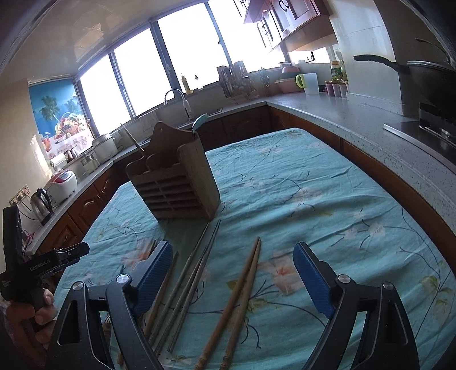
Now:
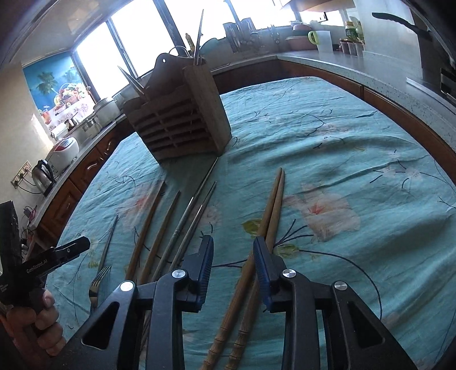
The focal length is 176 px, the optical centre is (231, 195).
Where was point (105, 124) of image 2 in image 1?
[103, 161]
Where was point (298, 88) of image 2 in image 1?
[282, 145]
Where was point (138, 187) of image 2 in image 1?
[140, 242]
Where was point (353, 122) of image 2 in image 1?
[327, 184]
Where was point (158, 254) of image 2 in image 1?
[162, 301]
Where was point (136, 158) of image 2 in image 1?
[135, 211]
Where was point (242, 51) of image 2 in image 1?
[234, 95]
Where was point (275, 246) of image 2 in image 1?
[250, 299]
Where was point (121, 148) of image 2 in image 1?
[120, 194]
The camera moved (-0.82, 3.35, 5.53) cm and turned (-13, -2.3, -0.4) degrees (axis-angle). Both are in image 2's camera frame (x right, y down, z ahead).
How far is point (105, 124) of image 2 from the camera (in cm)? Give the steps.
Match in image 1: (103, 161)
Lens distortion: too large to triangulate
Depth by eye ~ 139.6 cm
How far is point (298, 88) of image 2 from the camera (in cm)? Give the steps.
Match in image 1: (282, 145)
Lens distortion: too large to triangulate
Depth by eye ~ 37.9 cm
